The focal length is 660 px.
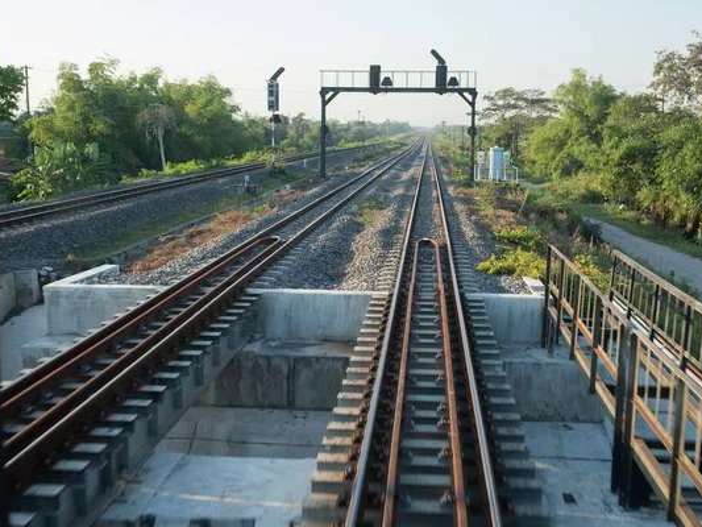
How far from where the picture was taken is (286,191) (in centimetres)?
2710

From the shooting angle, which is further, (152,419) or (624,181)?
(624,181)

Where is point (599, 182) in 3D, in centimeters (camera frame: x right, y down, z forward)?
(1320, -429, 3482)

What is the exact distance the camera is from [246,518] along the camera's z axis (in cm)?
549

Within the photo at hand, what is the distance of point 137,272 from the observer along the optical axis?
38.8 ft

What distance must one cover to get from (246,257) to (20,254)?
19.2ft

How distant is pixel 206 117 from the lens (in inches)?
2159

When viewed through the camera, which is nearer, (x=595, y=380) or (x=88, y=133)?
(x=595, y=380)

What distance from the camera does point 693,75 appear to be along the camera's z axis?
41.9 metres

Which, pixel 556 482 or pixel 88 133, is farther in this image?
pixel 88 133

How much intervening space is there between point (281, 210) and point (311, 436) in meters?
13.1

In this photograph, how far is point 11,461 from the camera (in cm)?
480

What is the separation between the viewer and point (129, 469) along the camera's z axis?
18.8 ft

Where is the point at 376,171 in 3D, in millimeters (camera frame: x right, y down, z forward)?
(1516, -5533, 39947)

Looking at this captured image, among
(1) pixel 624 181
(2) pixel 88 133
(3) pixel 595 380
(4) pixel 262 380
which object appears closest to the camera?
(3) pixel 595 380

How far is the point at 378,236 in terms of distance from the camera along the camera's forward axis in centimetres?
1494

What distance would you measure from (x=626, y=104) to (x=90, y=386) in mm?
44782

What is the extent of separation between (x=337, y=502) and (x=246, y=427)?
3908 mm

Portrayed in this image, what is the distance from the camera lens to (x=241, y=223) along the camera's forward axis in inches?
705

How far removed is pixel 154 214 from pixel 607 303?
17.0 metres

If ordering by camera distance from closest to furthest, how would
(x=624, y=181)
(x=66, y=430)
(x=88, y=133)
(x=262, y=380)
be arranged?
(x=66, y=430)
(x=262, y=380)
(x=624, y=181)
(x=88, y=133)

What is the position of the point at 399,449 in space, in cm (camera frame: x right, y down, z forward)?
(38, 146, 519)

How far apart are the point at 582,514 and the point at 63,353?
5276mm
